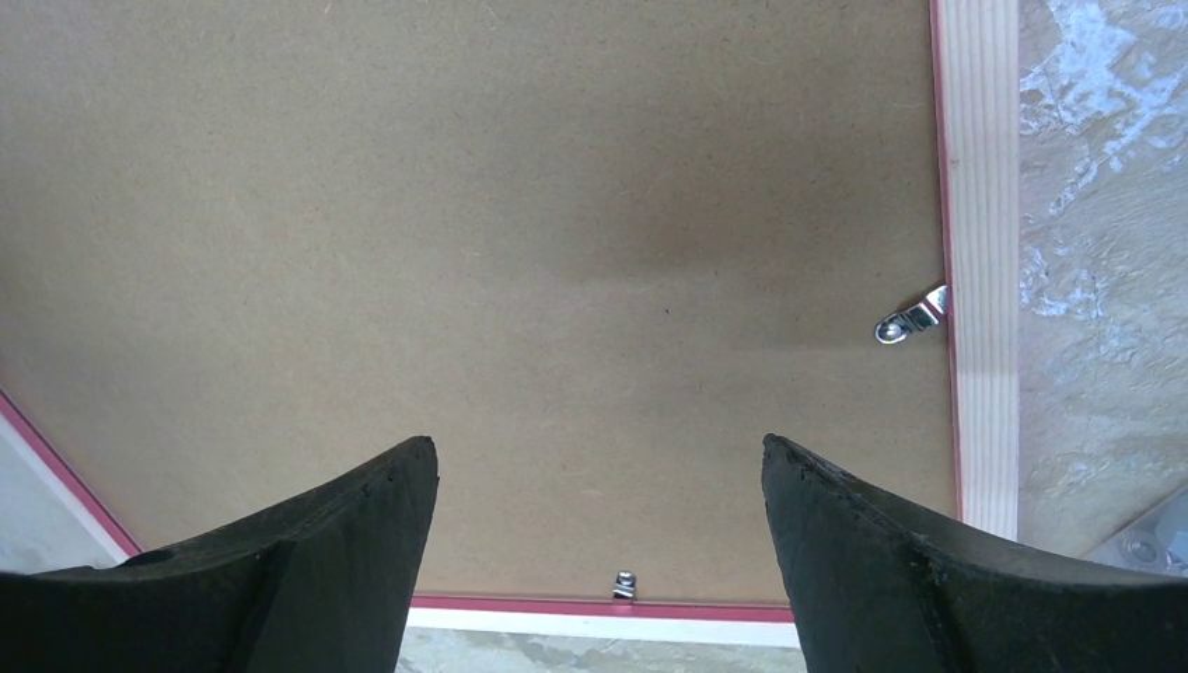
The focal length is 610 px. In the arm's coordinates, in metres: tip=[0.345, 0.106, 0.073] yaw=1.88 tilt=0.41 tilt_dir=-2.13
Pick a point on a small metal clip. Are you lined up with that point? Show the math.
Small metal clip: pixel (922, 316)
Going straight down, the gripper lands at: (647, 342)
Gap right in the picture ≈ 0.078 m
Gap up in the picture ≈ 0.020 m
Picture right, in the arm's axes = (cos(yaw), sin(yaw)) = (cos(1.88), sin(1.88)) = (-0.304, 0.953)
Picture up, in the arm's axes = (-sin(yaw), cos(yaw)) = (-0.953, -0.304)
Move = gap right × picture right + gap up × picture up = 0.078 × (-0.304, 0.953) + 0.020 × (-0.953, -0.304) = (-0.043, 0.068) m
New position = tip + move = (0.345, 0.106) + (-0.043, 0.068) = (0.302, 0.174) m
Distance to move = √((-0.043)² + 0.068²) = 0.080 m
Lined up (within 0.02 m)? 0.080 ≥ 0.02, so no
